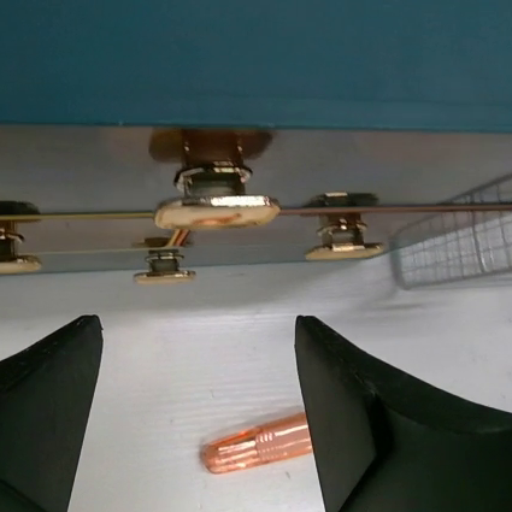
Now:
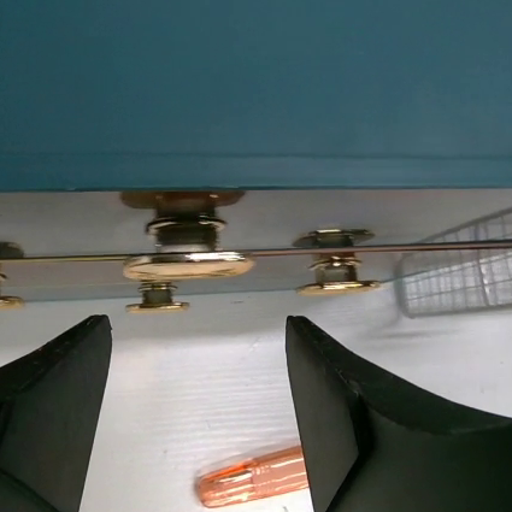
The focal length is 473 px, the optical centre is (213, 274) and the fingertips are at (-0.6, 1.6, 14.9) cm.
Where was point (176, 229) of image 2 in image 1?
[205, 177]
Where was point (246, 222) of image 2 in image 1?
[270, 171]
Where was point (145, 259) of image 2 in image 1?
[176, 203]
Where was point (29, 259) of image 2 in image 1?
[49, 215]
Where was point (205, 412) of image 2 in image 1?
[209, 382]
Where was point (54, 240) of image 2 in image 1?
[76, 193]
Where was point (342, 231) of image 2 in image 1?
[349, 196]
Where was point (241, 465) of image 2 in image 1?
[245, 433]
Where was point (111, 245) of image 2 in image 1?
[133, 200]
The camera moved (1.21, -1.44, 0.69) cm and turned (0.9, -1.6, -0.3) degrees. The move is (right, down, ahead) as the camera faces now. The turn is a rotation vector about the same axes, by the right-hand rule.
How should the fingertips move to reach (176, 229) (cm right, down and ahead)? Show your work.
Match in image 1: (205, 177)
Lens distortion: small
Corrected for the turn = (205, 177) rotated by (-0.9, 1.6, 0.3) degrees = (219, 185)
Parallax in y = 185 - 229 = -44 px
Pixels from centre = 185 - 274 = -89 px
Depth = (focal length * move down - pixels from centre * move ahead) / parallax = (473 * (-1.44) - (-89) * 0.69) / (-44) = (-681.12 - (-61.41)) / (-44) = -619.71 / (-44) = 14.1 cm
Right of the camera = (x - centre x) * depth / focal length = (176 - 213) * 14.1 / 473 = -1.1 cm
Down from the camera = (y - centre y) * depth / focal length = (229 - 274) * 14.1 / 473 = -1.3 cm
Offset = (right, down, depth) - fingertips = (-1.1, -1.3, 14.1) - (-0.6, 1.6, 14.9) = (-0.5, -2.9, -0.8) cm
Would closing now pinch that exact spot? no
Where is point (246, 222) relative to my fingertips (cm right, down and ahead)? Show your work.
Match in image 1: (270, 171)
Lens distortion: small
Corrected for the turn = (270, 171) rotated by (-0.9, 1.6, 0.3) degrees = (284, 179)
Parallax in y = 179 - 222 = -43 px
Pixels from centre = 179 - 274 = -95 px
Depth = (focal length * move down - pixels from centre * move ahead) / parallax = (473 * (-1.44) - (-95) * 0.69) / (-43) = (-681.12 - (-65.55)) / (-43) = -615.57 / (-43) = 14.3 cm
Right of the camera = (x - centre x) * depth / focal length = (246 - 213) * 14.3 / 473 = 1.0 cm
Down from the camera = (y - centre y) * depth / focal length = (222 - 274) * 14.3 / 473 = -1.6 cm
Offset = (right, down, depth) - fingertips = (1.0, -1.6, 14.3) - (-0.6, 1.6, 14.9) = (1.6, -3.2, -0.6) cm
Would closing now pinch that exact spot? no
